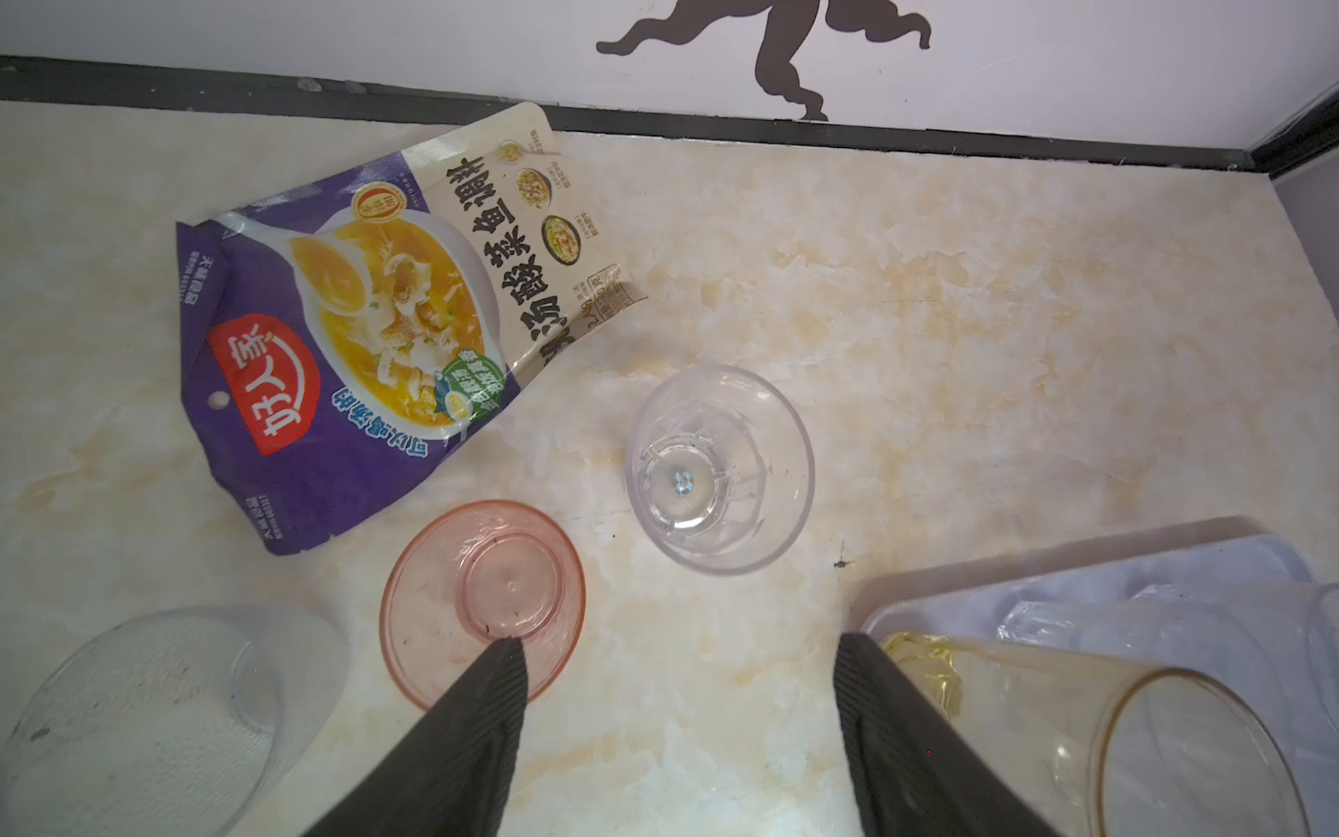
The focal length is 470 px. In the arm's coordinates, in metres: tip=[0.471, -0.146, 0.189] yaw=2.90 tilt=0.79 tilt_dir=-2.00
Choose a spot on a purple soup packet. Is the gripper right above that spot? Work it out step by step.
Purple soup packet: at (363, 325)
Going straight down, the gripper lands at: (614, 598)
Offset right in the image ~ -0.142 m
Offset up in the image ~ 0.133 m
Image right, in the arm's axes = (cos(yaw), sin(yaw)) = (cos(2.90), sin(2.90)) = (-0.971, 0.239)
Image up, in the arm's axes = (-sin(yaw), cos(yaw)) = (-0.239, -0.971)
Move = offset right * image right + offset up * image up = -0.142 * (-0.971, 0.239) + 0.133 * (-0.239, -0.971) = (0.106, -0.163) m
New position = tip + move = (0.471, -0.146) + (0.106, -0.163) = (0.577, -0.309) m
Length of the move = sqrt(0.106**2 + (-0.163)**2) = 0.194 m
Lined up (within 0.02 m)? 0.194 >= 0.02, so no
